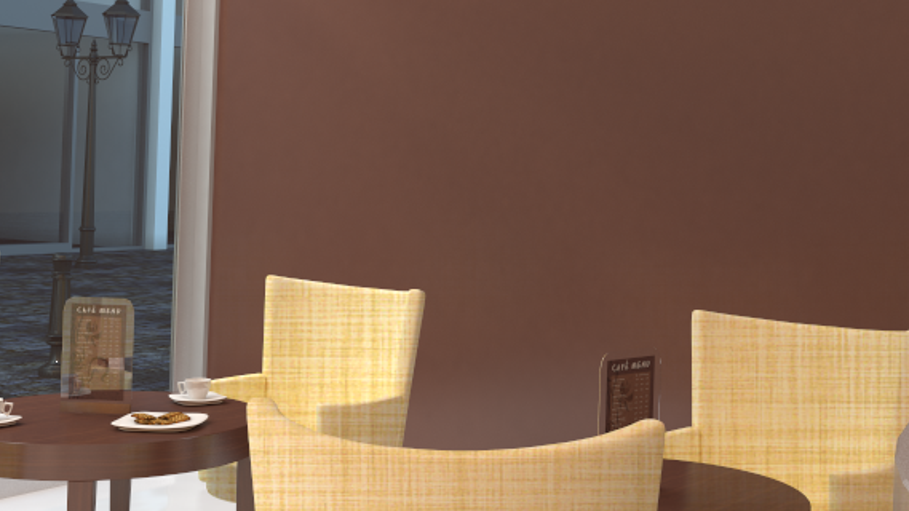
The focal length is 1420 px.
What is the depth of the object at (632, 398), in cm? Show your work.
Opposite edges: (606, 353), (606, 433)
True span ~ 18.6 cm
Span in the image = 433 - 353 = 80 px
Depth = focal length * true span / span in the image = 1420 * 18.6 / 80 = 330.2 cm
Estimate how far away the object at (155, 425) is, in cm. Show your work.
Opposite edges: (112, 422), (205, 421)
True span ~ 25.8 cm
Span in the image = sqrt((205 - 112)**2 + (422 - 421)**2) = 93 px
Depth = focal length * true span / span in the image = 1420 * 25.8 / 93 = 393.9 cm
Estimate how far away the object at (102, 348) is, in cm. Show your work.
Opposite edges: (99, 297), (95, 412)
True span ~ 33.4 cm
Span in the image = sqrt((99 - 95)**2 + (412 - 297)**2) = 115 px
Depth = focal length * true span / span in the image = 1420 * 33.4 / 115 = 412.4 cm
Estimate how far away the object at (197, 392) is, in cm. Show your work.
Opposite edges: (171, 400), (224, 395)
True span ~ 16.6 cm
Span in the image = sqrt((224 - 171)**2 + (400 - 395)**2) = 53 px
Depth = focal length * true span / span in the image = 1420 * 16.6 / 53 = 444.8 cm
